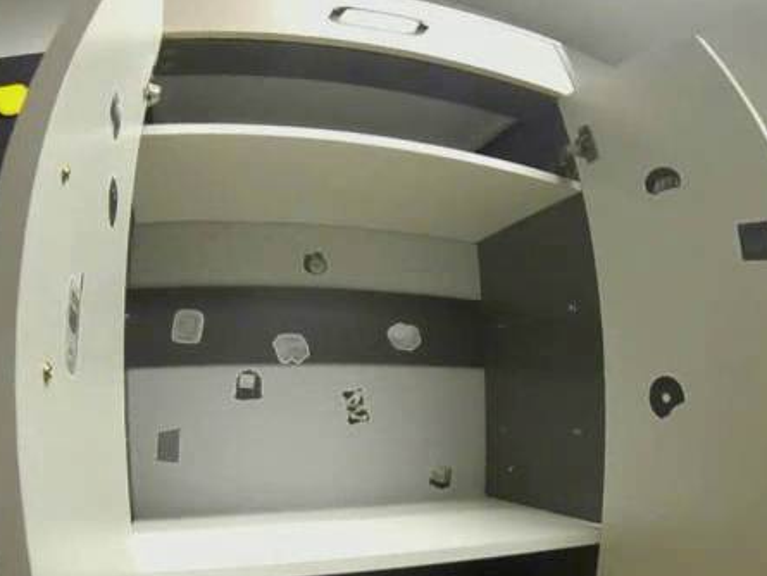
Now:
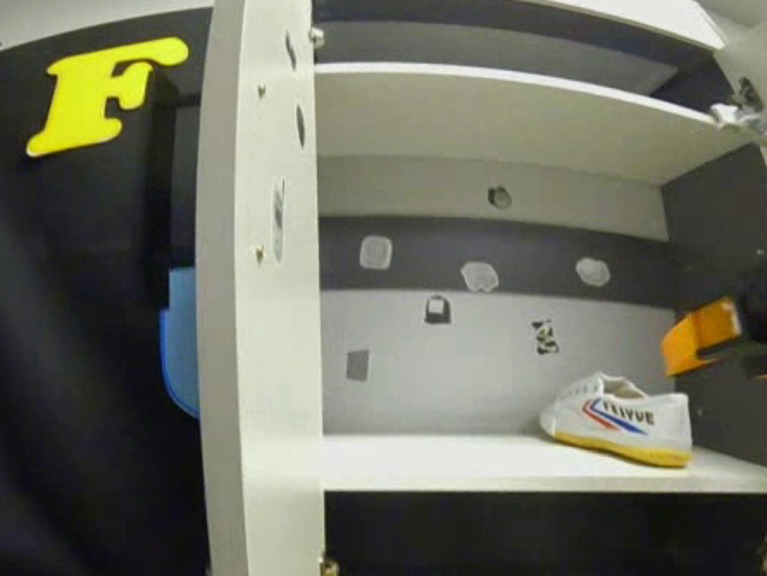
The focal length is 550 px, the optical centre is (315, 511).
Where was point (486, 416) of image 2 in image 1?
[296, 491]
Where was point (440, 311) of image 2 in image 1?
[251, 386]
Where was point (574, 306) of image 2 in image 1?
[385, 372]
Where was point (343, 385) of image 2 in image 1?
[154, 467]
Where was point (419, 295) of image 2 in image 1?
[230, 371]
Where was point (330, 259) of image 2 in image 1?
[139, 335]
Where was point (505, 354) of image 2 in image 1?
[316, 426]
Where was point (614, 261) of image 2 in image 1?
[426, 324]
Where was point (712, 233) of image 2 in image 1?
[526, 290]
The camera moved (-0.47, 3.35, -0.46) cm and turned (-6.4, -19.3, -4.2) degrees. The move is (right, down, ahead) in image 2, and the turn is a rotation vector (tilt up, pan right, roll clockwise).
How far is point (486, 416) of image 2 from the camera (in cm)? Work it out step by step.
Match in image 1: (296, 491)
Lens distortion: too large to triangulate
Depth ≈ 66.2 cm
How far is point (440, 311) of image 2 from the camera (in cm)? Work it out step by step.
Match in image 1: (251, 386)
Lens distortion: too large to triangulate
Depth ≈ 63.3 cm
